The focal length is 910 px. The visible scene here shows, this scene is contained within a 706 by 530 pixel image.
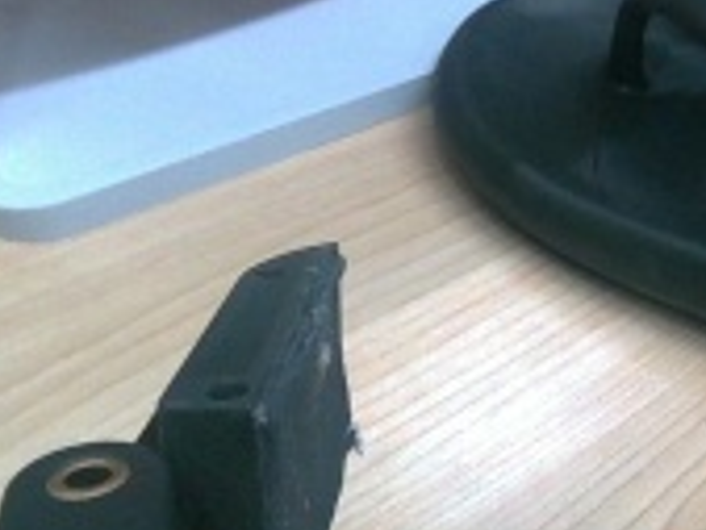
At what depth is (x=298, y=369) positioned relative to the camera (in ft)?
0.279

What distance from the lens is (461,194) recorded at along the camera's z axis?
0.893ft

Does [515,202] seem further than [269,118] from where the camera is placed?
No

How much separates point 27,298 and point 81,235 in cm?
2.5

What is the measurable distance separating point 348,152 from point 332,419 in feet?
0.636

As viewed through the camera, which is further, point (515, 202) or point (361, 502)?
point (515, 202)

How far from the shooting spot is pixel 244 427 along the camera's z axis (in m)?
0.074

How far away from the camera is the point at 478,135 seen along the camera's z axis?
26.2 centimetres

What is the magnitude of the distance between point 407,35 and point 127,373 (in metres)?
0.160

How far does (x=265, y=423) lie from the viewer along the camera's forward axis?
7.5cm

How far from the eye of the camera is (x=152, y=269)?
0.820 feet

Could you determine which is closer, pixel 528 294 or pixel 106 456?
pixel 106 456

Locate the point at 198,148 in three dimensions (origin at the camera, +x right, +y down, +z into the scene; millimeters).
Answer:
(-44, -34, 271)

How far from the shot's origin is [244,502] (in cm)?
7.6

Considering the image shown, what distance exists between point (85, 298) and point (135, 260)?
0.017 m

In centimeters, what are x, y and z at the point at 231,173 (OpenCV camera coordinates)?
(-3.5, -2.7, 27.7)

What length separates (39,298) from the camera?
9.57 inches

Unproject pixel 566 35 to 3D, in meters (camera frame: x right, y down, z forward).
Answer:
(0.069, -0.075, 0.291)

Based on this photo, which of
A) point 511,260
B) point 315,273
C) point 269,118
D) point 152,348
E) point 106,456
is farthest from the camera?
point 269,118

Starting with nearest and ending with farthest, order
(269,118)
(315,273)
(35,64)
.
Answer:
(315,273), (269,118), (35,64)

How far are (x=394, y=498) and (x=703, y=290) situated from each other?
95 millimetres

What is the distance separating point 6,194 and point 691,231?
0.600 feet

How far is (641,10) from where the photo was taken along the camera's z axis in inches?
9.88
